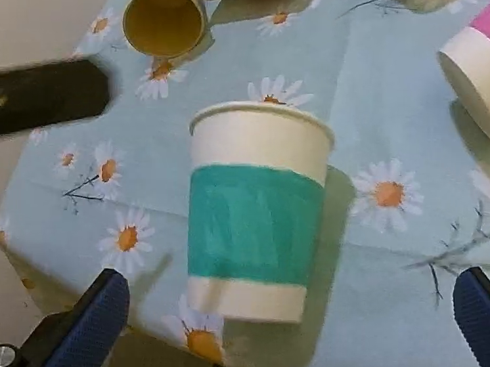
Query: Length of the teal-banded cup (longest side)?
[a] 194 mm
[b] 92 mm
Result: b
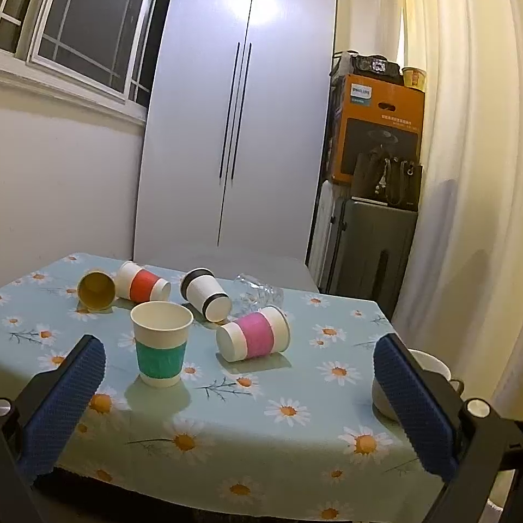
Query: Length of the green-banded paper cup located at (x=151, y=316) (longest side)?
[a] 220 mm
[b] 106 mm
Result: b
